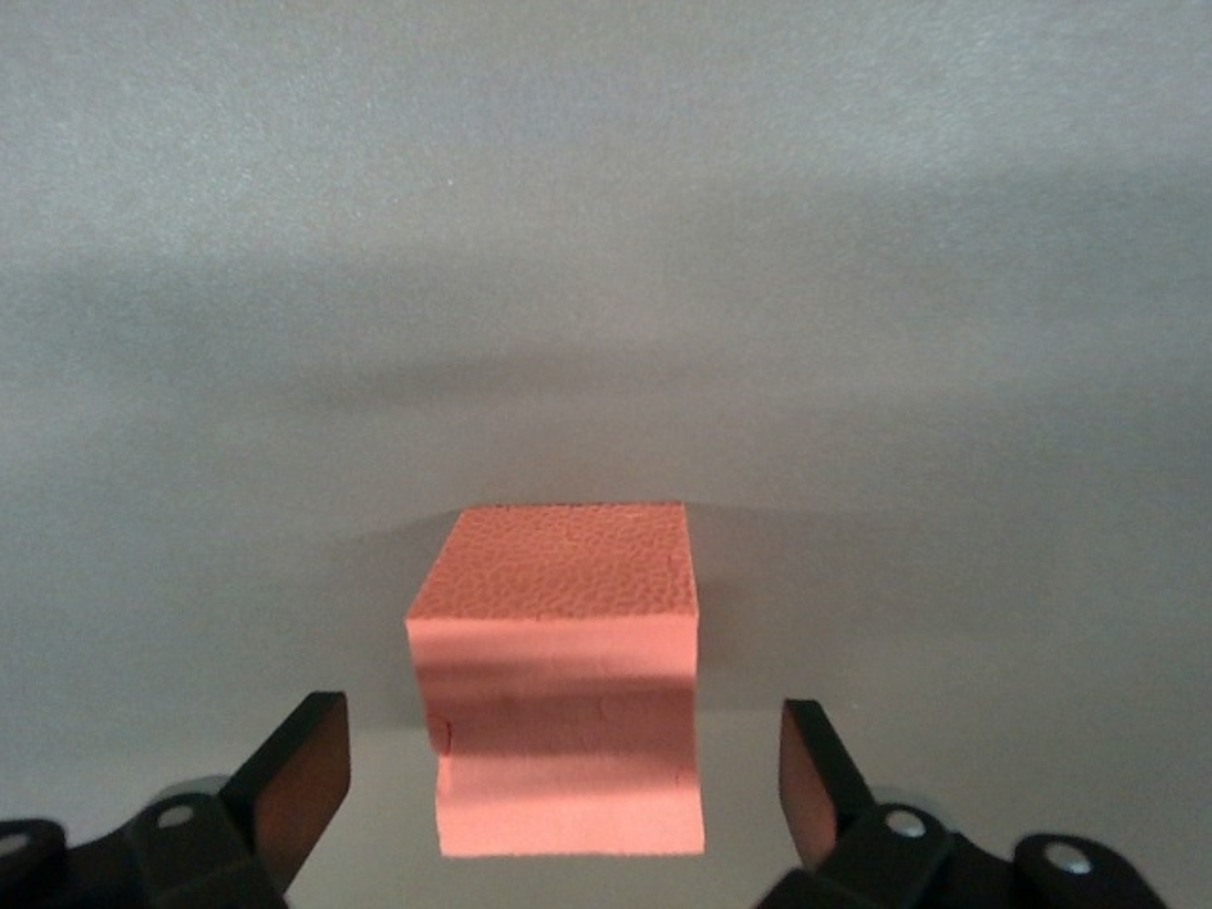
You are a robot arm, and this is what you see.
> I'm wondering whether the orange block is less wide than 10 cm. Return a boolean.
True
> How big is the orange block along its longest side? A rough figure will do.
8 cm.
